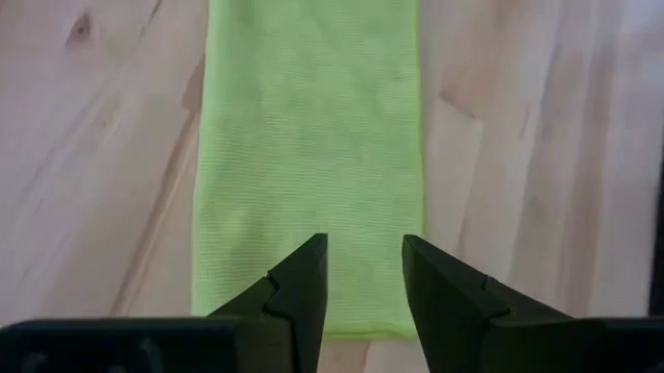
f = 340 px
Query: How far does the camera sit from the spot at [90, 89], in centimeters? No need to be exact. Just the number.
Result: 18
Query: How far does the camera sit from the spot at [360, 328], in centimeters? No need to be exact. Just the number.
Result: 20
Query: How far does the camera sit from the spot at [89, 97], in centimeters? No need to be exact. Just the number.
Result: 18
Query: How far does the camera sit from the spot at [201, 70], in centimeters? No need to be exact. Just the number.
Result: 20
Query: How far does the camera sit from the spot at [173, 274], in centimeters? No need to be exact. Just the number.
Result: 18
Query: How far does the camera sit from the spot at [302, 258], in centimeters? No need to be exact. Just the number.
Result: 8
